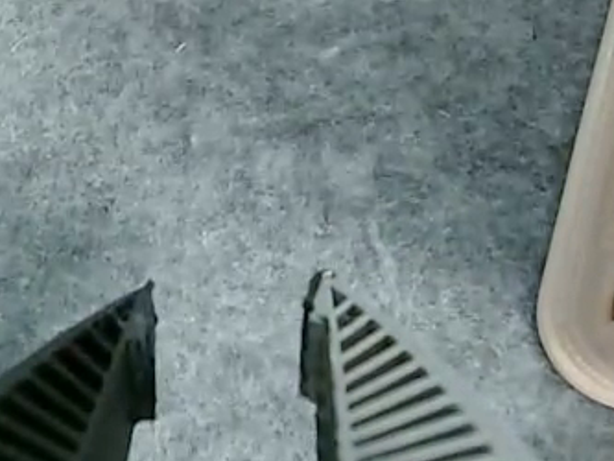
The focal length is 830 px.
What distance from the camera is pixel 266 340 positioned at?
19.1 centimetres

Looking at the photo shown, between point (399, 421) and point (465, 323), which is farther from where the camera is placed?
point (465, 323)

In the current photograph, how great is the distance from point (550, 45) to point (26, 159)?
0.132 meters

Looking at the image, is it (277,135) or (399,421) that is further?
(277,135)

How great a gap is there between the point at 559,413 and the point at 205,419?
0.076 m

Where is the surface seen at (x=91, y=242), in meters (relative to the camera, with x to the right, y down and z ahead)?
(-0.052, 0.003, 0.196)

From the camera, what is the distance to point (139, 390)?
0.407 ft

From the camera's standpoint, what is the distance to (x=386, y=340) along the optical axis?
0.117 m

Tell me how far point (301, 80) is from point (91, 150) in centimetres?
5.5

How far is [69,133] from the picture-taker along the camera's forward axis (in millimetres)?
203

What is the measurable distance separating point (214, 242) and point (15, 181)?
5.3cm

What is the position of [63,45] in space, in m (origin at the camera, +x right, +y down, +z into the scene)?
(-0.063, -0.048, 0.210)

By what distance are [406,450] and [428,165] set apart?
116 mm

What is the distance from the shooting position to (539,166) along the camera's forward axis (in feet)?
0.669

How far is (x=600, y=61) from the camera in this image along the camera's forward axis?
0.679 ft

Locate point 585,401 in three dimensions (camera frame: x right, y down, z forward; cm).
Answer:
(5.9, 3.6, 19.1)

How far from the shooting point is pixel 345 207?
200mm

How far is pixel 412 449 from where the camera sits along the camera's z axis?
0.316 ft

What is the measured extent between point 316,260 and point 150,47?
0.070 m

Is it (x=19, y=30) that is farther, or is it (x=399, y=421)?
(x=19, y=30)

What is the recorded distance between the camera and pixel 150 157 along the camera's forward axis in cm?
20.2
